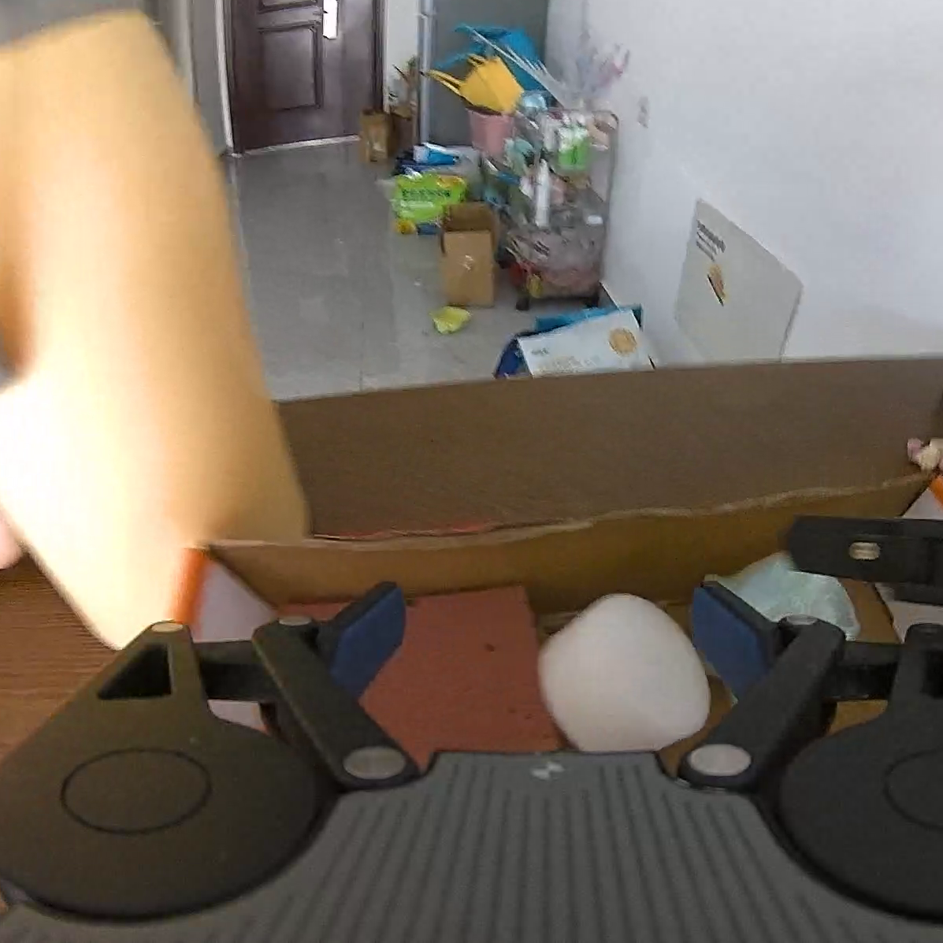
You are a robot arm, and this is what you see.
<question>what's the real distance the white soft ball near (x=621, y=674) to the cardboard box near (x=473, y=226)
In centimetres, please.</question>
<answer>191.2cm.</answer>
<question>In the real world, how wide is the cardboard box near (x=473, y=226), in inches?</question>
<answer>6.8in.</answer>
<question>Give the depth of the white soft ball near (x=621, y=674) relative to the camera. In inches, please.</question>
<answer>7.5in.</answer>
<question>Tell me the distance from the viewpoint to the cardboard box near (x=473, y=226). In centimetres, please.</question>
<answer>189.0cm.</answer>
